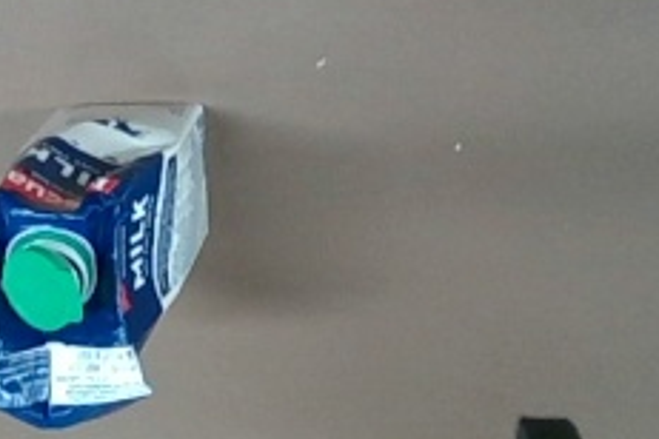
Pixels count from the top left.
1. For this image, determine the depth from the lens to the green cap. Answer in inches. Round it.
15 inches.
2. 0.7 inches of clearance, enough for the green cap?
No.
